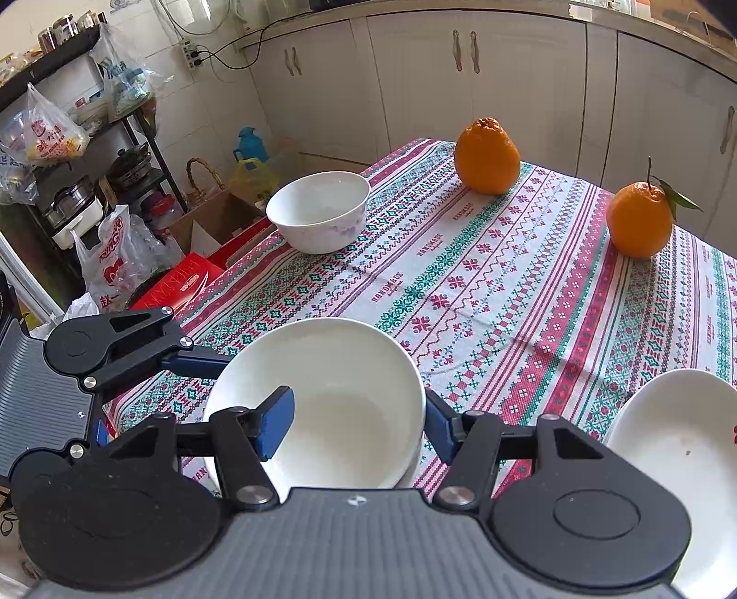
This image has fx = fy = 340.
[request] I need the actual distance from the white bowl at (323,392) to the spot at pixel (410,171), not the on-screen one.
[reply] 37.6 centimetres
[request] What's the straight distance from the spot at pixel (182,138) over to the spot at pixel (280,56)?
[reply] 62.4 centimetres
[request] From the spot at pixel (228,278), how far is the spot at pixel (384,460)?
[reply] 29.1 centimetres
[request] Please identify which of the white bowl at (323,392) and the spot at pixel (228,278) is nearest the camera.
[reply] the white bowl at (323,392)
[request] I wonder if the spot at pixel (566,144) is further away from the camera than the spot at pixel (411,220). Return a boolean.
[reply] true
